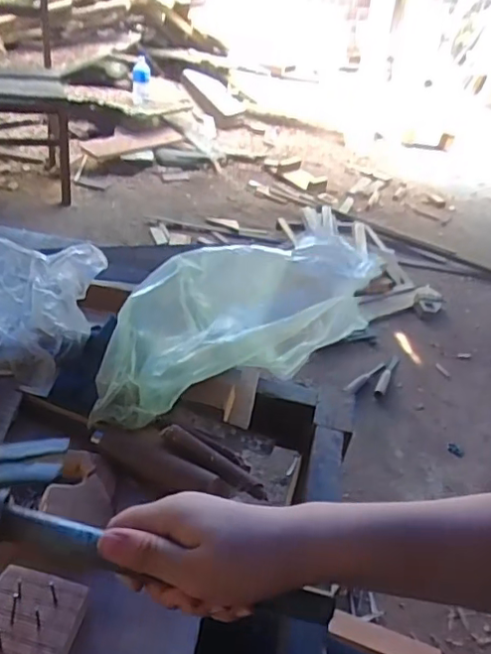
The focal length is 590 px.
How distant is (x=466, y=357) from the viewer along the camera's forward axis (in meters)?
2.231

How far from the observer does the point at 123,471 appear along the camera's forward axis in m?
0.549

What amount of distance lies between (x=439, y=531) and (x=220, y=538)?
0.449ft

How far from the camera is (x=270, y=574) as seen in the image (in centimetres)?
31.3

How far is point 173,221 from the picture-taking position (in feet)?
9.239

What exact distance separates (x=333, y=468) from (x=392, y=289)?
1961 mm

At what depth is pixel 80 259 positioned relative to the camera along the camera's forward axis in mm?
646

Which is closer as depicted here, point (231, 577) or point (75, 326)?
point (231, 577)

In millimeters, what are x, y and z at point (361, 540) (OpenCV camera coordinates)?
(67, 123, 330)

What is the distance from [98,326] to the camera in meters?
0.644

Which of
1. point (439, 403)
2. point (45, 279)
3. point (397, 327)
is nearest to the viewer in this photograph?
point (45, 279)

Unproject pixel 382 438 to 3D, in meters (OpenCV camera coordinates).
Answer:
(0.397, 0.326, 1.701)

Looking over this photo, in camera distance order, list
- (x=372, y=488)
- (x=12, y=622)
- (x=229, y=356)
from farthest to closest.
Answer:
1. (x=372, y=488)
2. (x=229, y=356)
3. (x=12, y=622)

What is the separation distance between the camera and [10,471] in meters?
0.277

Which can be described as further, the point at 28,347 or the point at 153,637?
the point at 28,347

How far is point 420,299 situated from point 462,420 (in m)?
0.805

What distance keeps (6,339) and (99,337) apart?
10.1 centimetres

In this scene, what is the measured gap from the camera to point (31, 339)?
2.018ft

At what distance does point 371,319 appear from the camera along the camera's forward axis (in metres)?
2.334

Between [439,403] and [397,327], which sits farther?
[397,327]

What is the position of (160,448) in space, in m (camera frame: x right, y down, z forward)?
(-0.084, 0.120, 0.568)

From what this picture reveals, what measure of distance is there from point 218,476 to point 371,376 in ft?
4.833

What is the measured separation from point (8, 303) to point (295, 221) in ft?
7.486
